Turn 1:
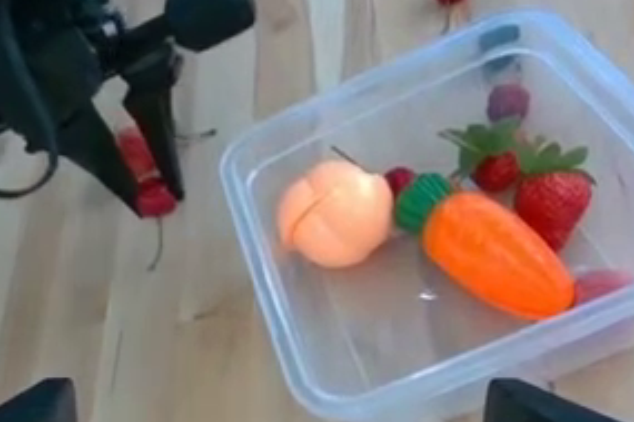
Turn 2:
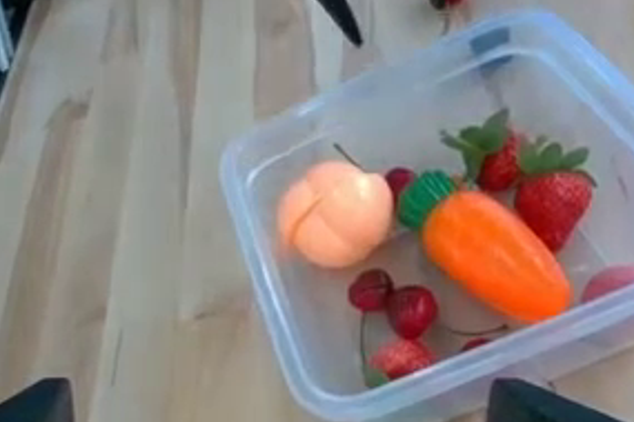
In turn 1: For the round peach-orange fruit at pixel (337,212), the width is 5.5 cm.
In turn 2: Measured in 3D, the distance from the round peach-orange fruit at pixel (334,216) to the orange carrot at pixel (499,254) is 7.6 cm.
